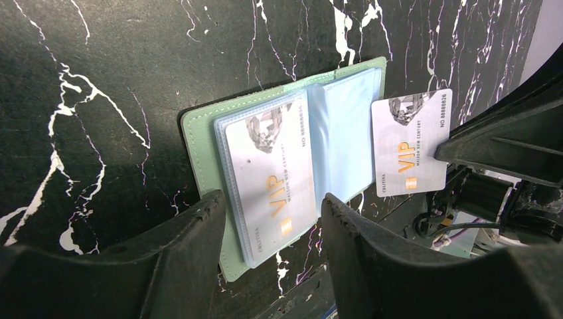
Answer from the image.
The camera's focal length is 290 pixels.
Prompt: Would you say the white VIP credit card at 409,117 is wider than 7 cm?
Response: No

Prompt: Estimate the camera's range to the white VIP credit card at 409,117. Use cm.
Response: Approximately 20.4 cm

